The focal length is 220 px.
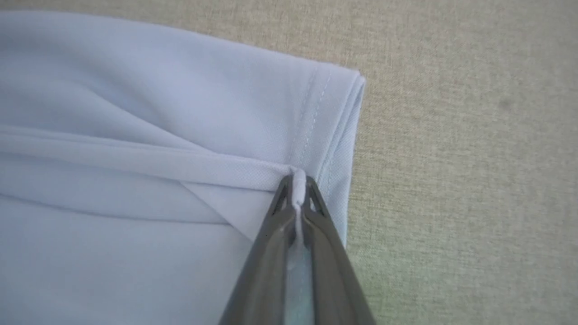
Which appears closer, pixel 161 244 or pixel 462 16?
pixel 161 244

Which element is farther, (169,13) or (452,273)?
(169,13)

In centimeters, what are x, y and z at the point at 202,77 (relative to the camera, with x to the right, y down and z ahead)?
(-4.3, -4.1, 11.0)

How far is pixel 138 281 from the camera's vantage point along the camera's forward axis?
0.322 ft

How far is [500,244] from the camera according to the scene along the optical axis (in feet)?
0.346

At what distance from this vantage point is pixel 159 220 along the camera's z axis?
10.3cm

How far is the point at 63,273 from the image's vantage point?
3.85 inches

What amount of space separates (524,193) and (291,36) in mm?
148

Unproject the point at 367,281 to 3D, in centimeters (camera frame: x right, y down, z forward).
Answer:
(3.6, 5.5, 10.1)

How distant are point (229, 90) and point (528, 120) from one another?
0.531 ft

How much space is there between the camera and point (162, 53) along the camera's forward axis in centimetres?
11.0

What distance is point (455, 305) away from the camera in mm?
100

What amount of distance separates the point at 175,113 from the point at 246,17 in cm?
6.8

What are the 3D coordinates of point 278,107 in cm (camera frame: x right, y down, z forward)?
(-0.5, -2.6, 10.8)

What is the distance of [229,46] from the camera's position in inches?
4.43

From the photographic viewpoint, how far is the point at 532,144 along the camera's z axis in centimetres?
11.6

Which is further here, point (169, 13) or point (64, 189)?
point (169, 13)

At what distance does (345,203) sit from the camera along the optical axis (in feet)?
0.340

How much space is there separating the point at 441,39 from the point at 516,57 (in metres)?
0.048

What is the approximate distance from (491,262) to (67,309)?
0.657 ft

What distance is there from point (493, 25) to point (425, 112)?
0.263 ft
